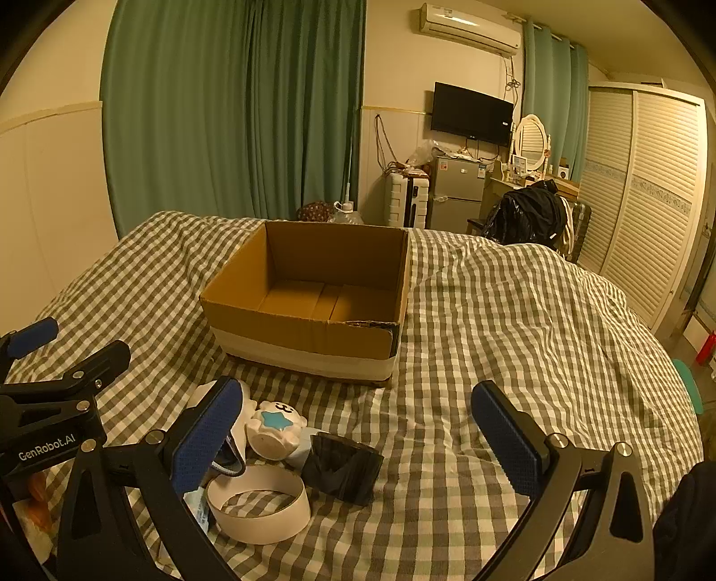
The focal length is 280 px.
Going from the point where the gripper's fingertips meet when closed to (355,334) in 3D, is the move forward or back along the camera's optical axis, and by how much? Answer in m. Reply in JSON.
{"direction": "forward", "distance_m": 0.125}

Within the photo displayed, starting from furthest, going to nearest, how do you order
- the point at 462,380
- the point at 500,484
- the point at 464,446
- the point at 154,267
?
the point at 154,267, the point at 462,380, the point at 464,446, the point at 500,484

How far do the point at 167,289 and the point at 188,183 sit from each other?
1.151 meters

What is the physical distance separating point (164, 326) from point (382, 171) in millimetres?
2184

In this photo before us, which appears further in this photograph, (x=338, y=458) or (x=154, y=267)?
(x=154, y=267)

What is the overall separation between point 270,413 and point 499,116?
2632 millimetres

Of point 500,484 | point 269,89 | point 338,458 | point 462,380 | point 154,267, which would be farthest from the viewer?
point 269,89

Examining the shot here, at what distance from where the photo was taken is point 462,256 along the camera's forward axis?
0.471 m

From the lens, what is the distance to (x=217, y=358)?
0.342 metres

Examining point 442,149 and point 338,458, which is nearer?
point 338,458

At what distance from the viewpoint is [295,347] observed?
281mm

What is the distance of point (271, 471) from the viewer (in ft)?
0.681

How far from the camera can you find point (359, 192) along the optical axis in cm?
226.6

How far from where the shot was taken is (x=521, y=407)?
0.216 metres

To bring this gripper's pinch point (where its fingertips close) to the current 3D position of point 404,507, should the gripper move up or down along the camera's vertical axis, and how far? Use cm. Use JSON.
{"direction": "down", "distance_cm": 10.3}

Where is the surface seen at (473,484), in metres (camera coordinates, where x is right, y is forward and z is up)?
(0.082, 0.151, -0.131)

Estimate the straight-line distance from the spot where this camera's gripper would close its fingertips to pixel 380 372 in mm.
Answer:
171

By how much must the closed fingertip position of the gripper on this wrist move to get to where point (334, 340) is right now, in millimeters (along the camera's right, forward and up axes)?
(-23, 134, -3)

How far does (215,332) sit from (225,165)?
1793 millimetres

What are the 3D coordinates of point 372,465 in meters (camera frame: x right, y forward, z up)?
(0.011, 0.178, -0.123)

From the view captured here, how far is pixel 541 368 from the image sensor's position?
0.261 meters

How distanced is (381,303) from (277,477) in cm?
28.8

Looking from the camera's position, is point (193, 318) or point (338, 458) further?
point (193, 318)

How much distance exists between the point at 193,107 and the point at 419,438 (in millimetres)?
1701

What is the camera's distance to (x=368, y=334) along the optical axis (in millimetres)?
252

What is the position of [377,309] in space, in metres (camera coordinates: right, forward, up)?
(0.028, 0.412, -0.015)

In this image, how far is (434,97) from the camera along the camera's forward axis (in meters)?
1.733
